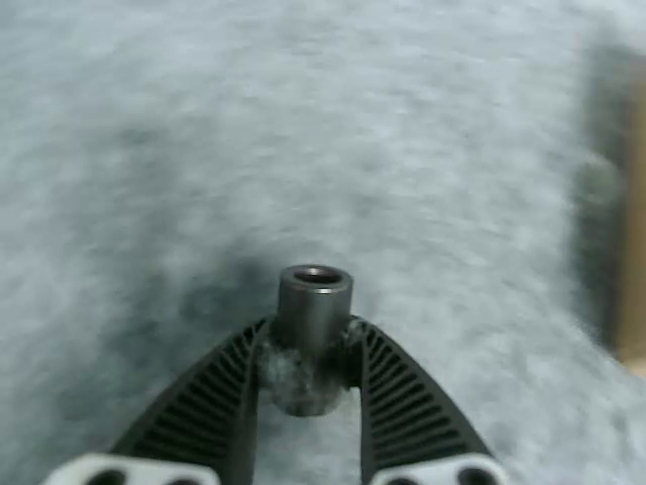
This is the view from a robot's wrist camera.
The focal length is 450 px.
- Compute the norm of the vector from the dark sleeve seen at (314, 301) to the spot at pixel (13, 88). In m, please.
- about 0.194 m
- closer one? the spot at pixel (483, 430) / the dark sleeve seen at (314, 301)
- the dark sleeve seen at (314, 301)
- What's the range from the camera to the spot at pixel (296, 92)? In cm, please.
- about 22.1 cm
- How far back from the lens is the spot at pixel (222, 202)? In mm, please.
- about 190 mm
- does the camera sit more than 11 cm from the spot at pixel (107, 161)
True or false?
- true
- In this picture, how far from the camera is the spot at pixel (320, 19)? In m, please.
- about 0.247 m
